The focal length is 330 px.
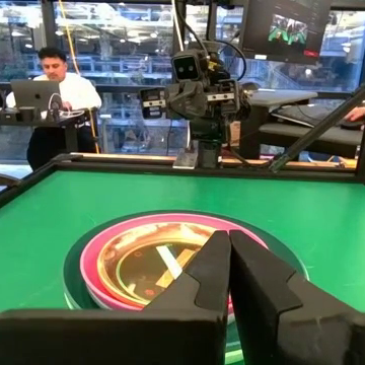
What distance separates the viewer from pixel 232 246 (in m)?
0.090

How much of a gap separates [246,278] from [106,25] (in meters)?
3.293

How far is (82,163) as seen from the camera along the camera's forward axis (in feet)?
2.605

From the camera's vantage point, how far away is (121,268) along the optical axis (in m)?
0.330

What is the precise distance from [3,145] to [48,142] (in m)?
1.251

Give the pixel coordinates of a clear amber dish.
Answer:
(157, 266)

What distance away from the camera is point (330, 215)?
0.566 m

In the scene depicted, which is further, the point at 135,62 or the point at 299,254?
the point at 135,62

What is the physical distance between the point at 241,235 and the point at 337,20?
3.353m

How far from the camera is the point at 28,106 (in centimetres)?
223.9

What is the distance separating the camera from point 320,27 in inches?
48.50

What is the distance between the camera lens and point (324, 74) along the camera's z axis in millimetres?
2969

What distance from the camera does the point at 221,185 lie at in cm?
69.6

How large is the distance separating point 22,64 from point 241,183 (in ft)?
9.994

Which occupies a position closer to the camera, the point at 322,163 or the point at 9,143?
the point at 322,163

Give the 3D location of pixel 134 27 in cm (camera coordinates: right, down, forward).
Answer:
(-42.8, -138.6, 296.5)

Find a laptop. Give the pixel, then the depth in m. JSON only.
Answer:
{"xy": [56, 86], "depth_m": 2.162}

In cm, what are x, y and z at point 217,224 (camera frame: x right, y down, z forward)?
(4.4, 5.3, 41.1)

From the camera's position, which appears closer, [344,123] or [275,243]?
[275,243]
